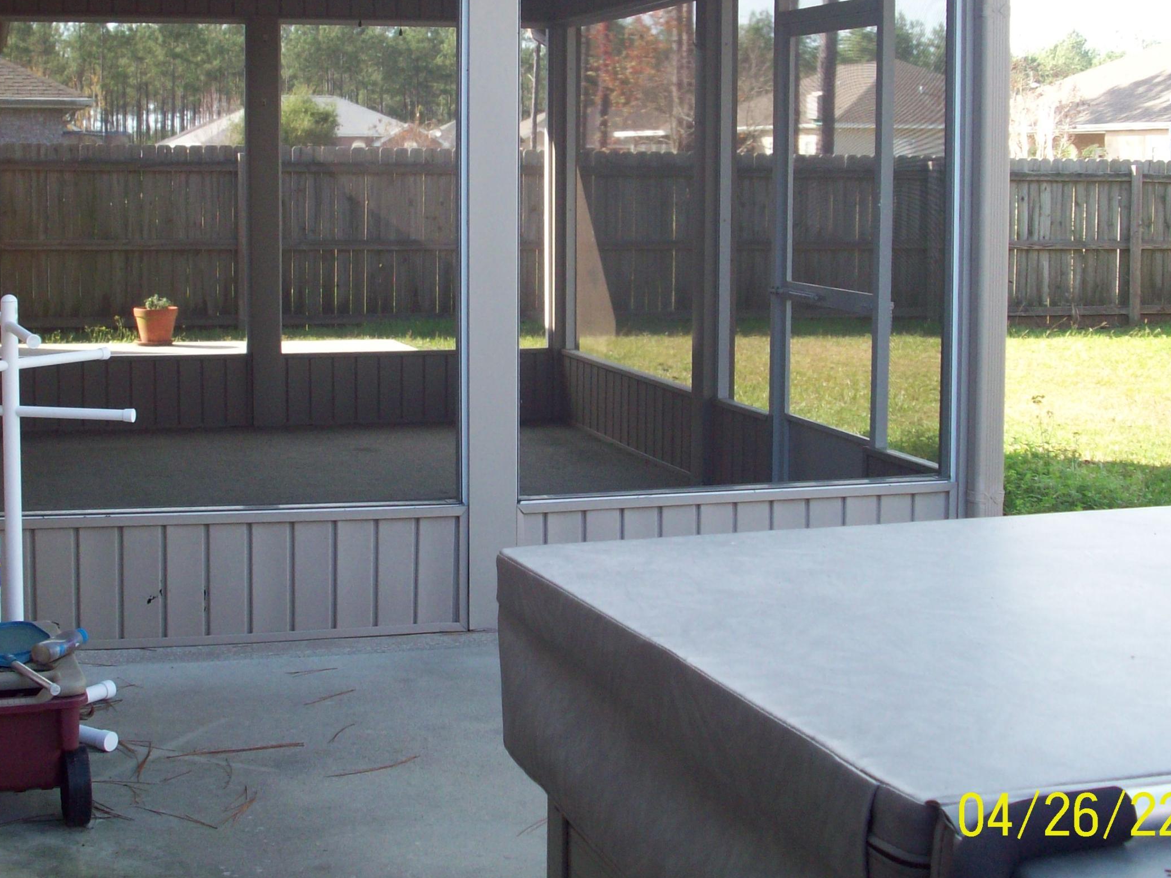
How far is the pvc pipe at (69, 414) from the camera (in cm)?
478.3
